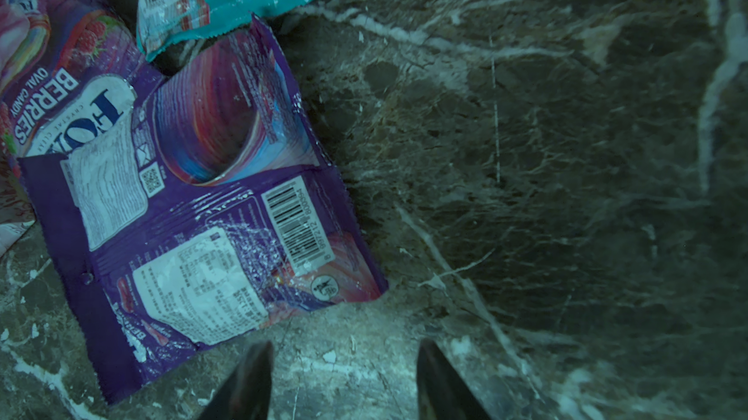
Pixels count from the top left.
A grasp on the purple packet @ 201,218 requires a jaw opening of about 11.3cm.
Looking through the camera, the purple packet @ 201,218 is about 13.0cm away.
